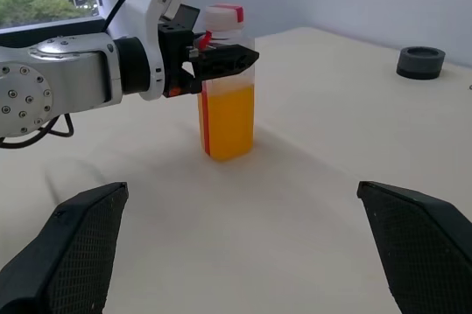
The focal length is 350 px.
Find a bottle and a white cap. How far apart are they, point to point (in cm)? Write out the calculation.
Bottle: at (225, 101), depth ≈ 36.4 cm
White cap: at (223, 17), depth ≈ 32.3 cm
Gap in the image plane ≈ 7.2 cm
Depth gap = 36.4 − 32.3 = 4.1 cm
Distance = √(gap in the image plane² + depth gap²) = √(7.2² + 4.1²) = 8.3 cm
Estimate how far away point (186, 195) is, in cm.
35.3
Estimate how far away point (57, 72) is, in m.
0.276
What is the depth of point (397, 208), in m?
0.084
